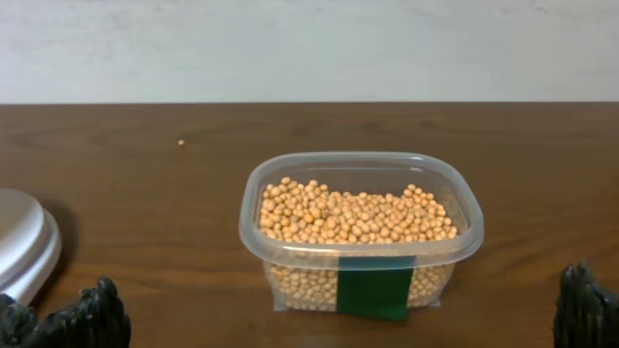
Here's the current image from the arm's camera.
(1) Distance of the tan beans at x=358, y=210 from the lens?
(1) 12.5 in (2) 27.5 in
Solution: (1) 12.5 in
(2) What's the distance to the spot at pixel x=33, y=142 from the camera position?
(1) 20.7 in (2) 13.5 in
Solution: (1) 20.7 in
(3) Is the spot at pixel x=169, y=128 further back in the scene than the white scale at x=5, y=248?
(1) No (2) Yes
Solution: (2) Yes
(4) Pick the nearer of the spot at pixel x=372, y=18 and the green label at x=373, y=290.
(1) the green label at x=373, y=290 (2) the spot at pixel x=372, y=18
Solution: (1) the green label at x=373, y=290
